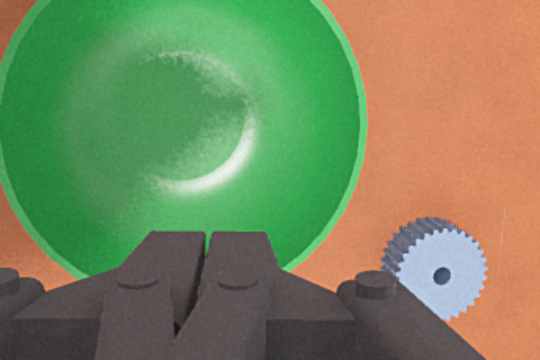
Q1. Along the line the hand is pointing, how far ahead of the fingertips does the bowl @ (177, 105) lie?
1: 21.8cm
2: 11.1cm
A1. 1

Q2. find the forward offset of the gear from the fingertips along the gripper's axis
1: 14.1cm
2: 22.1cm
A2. 2

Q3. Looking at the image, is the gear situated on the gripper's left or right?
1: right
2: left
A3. 1

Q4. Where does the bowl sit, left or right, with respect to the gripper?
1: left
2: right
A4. 1

